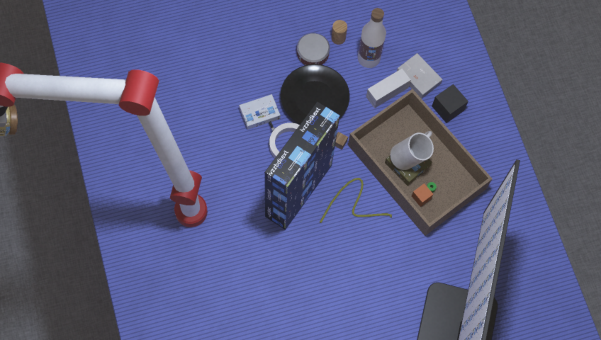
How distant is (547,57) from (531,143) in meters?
0.330

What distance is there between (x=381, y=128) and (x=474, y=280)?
0.508m

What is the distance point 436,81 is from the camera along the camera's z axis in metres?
2.609

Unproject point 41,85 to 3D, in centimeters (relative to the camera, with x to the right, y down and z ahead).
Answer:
(-48.6, -15.9, 192.3)

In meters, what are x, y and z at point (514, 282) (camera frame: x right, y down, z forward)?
(0.514, 0.269, 2.456)

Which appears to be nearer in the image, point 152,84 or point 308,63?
point 152,84

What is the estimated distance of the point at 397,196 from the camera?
8.158 ft

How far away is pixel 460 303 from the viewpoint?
7.952ft

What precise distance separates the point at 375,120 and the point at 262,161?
0.983 feet

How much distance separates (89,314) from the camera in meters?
3.139

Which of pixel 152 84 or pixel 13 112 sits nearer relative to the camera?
pixel 152 84

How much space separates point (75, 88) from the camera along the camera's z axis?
1898mm

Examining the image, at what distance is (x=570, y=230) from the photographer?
10.759 ft

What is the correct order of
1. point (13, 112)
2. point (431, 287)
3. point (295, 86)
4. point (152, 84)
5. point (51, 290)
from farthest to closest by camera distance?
point (51, 290)
point (295, 86)
point (431, 287)
point (13, 112)
point (152, 84)

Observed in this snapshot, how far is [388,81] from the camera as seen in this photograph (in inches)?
101.67

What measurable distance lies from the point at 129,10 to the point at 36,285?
0.982m

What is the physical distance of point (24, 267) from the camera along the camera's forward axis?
125.42 inches
